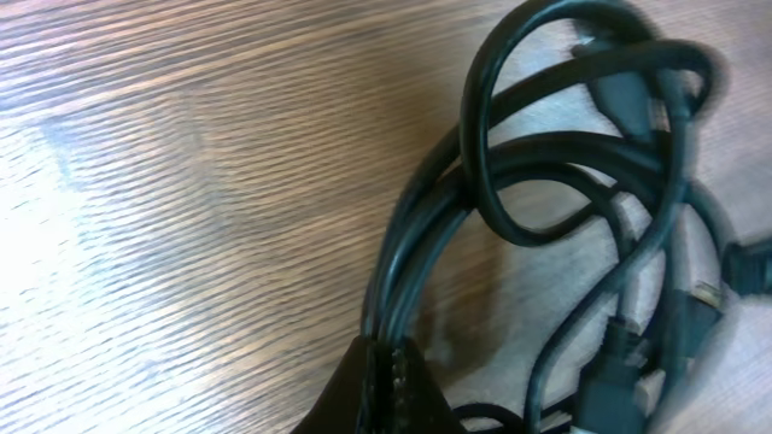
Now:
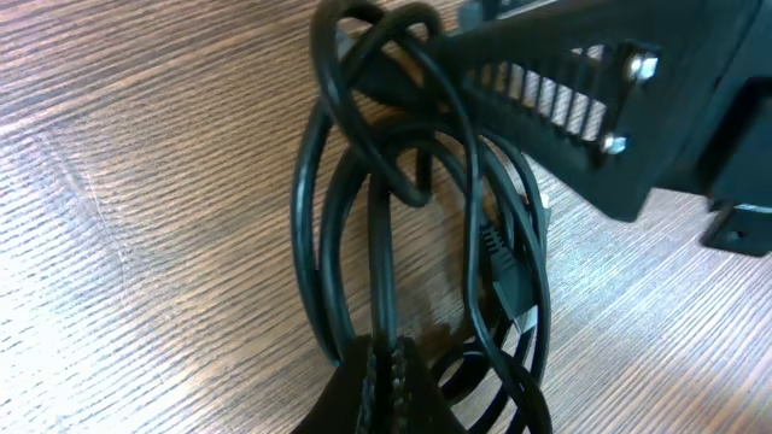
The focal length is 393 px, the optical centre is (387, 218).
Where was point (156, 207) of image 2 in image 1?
[262, 177]
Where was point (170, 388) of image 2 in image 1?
[248, 354]
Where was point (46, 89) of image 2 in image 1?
[185, 51]
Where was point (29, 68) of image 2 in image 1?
[175, 29]
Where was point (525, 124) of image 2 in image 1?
moved
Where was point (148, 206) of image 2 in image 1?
[255, 175]
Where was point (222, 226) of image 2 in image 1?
[319, 204]
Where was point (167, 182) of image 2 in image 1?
[275, 154]
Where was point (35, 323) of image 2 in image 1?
[142, 271]
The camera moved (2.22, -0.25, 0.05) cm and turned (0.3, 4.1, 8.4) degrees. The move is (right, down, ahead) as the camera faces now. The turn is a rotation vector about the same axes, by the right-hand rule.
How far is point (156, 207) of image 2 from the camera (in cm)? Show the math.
Same point in image 1: (262, 177)
Lens distortion: small
Corrected for the turn = (262, 177) rotated by (-0.3, -4.1, -8.4) degrees = (226, 199)
Parallax in x = 226 − 156 = 70 px
Pixels from centre = 226 − 387 = -161 px
Depth = (focal length × move right − pixels from centre × move ahead) / parallax = (393 × 2.22 − (-161) × 0.05) / 70 = (872.46 − (-8.05)) / 70 = 880.51 / 70 = 12.6 cm
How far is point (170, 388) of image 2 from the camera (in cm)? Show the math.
Same point in image 1: (248, 354)
Lens distortion: small
Corrected for the turn = (248, 354) rotated by (-0.3, -4.1, -8.4) degrees = (238, 381)
Parallax in x = 238 − 170 = 68 px
Pixels from centre = 238 − 387 = -149 px
Depth = (focal length × move right − pixels from centre × move ahead) / parallax = (393 × 2.22 − (-149) × 0.05) / 68 = (872.46 − (-7.45)) / 68 = 879.91 / 68 = 12.9 cm
